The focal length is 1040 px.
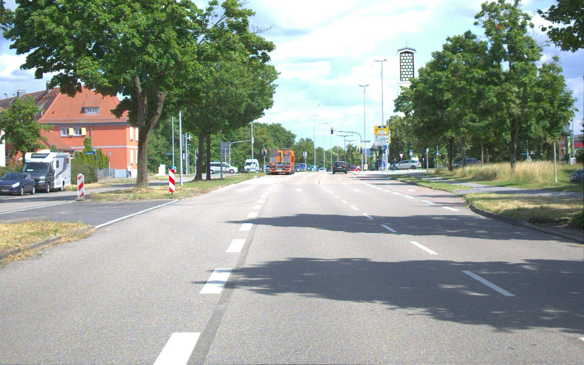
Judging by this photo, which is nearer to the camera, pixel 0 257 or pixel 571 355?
pixel 571 355

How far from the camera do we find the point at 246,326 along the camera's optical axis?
33.7ft

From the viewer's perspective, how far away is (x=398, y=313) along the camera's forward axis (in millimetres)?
11242

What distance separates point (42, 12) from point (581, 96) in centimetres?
3087

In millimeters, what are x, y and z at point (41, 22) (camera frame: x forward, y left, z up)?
(49152, 11710, 7328)

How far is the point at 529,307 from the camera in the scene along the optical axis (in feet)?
38.9

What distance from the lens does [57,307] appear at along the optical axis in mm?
11701

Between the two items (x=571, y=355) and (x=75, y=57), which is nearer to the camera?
(x=571, y=355)

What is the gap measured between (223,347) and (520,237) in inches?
600

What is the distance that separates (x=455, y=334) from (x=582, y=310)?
2.34 m

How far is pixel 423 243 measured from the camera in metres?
21.2

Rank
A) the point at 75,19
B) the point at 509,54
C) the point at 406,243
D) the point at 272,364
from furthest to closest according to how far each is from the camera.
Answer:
the point at 509,54 → the point at 75,19 → the point at 406,243 → the point at 272,364

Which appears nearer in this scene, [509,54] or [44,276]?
[44,276]

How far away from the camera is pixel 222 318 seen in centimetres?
1084

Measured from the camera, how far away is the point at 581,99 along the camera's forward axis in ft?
198

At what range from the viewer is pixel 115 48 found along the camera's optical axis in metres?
49.4

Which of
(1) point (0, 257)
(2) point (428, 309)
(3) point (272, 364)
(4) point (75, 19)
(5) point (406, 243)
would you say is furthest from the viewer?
(4) point (75, 19)

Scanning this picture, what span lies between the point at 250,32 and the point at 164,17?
7750mm

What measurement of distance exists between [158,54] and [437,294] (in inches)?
1400

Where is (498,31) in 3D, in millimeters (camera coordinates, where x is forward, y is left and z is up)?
(75811, -15195, 10638)

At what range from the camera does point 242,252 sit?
62.0 ft

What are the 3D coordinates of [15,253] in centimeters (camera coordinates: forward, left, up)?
(1615, 426, -115)

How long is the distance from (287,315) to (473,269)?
232 inches
